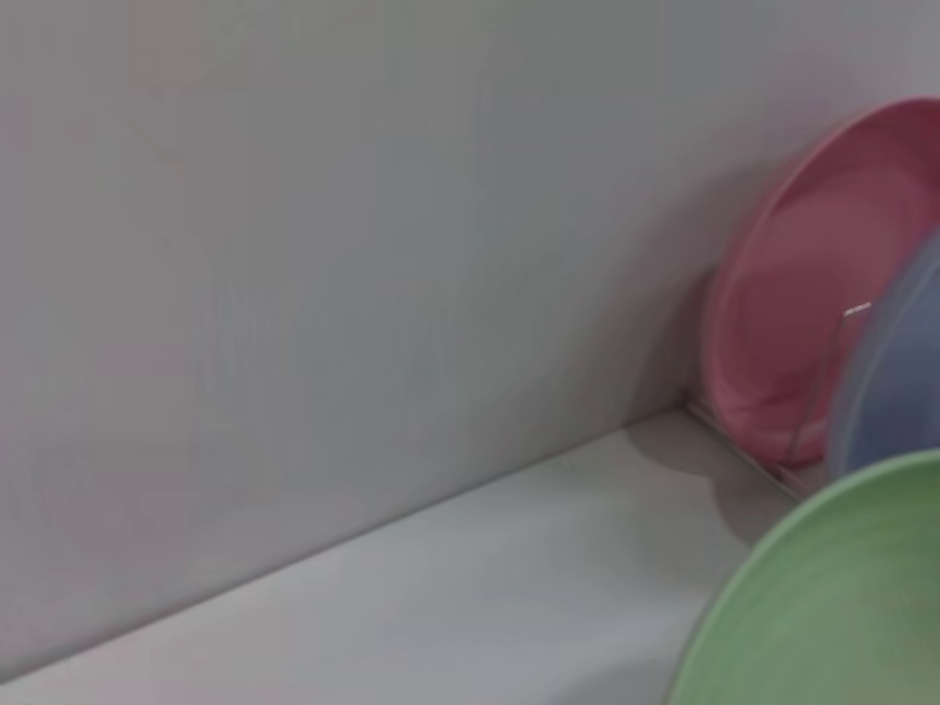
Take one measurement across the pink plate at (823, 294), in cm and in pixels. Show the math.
Physical size ≈ 18.0 cm
Edge pixels: (732, 439), (901, 102)
Apparent size = √((901 - 732)² + (439 - 102)²) = 377 px
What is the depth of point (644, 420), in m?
0.547
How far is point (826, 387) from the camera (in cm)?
49.1
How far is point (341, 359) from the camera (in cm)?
39.0
